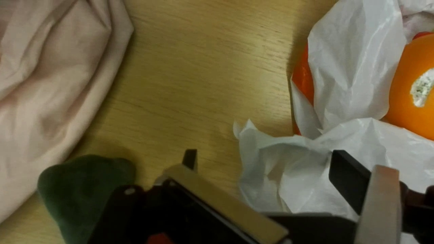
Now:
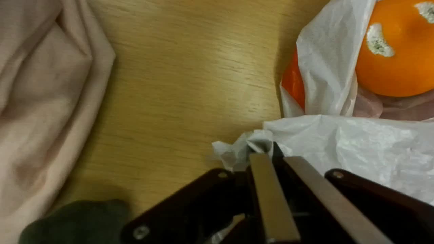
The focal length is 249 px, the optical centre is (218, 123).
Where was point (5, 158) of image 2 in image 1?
[33, 110]
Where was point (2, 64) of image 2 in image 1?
[34, 29]
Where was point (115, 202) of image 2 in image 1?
[121, 160]
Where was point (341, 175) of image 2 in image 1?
on the gripper
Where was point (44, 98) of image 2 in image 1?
[68, 62]
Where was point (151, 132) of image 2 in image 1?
[159, 103]
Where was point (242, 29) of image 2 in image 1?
[256, 12]
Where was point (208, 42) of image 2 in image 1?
[221, 23]
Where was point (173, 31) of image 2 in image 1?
[189, 10]
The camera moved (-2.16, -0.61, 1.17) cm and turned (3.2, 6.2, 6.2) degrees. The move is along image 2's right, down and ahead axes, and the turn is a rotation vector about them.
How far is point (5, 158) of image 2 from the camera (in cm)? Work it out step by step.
Same point in image 1: (33, 110)
Lens distortion: small
Corrected for the turn = (33, 110) rotated by (-3.2, -6.2, -6.2) degrees = (-12, 147)
Parallax in x = -12 - 5 = -17 px
Pixels from centre = -12 - 218 = -230 px
Depth = (focal length * move right - pixels from centre * move ahead) / parallax = (249 * (-2.16) - (-230) * 1.17) / (-17) = (-537.84 - (-269.1)) / (-17) = -268.74 / (-17) = 15.8 cm
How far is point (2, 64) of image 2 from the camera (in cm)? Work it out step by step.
Same point in image 1: (34, 29)
Lens distortion: small
Corrected for the turn = (34, 29) rotated by (-3.2, -6.2, -6.2) degrees = (-17, 60)
Parallax in x = -17 - 2 = -19 px
Pixels from centre = -17 - 218 = -235 px
Depth = (focal length * move right - pixels from centre * move ahead) / parallax = (249 * (-2.16) - (-235) * 1.17) / (-19) = (-537.84 - (-274.95)) / (-19) = -262.89 / (-19) = 13.8 cm
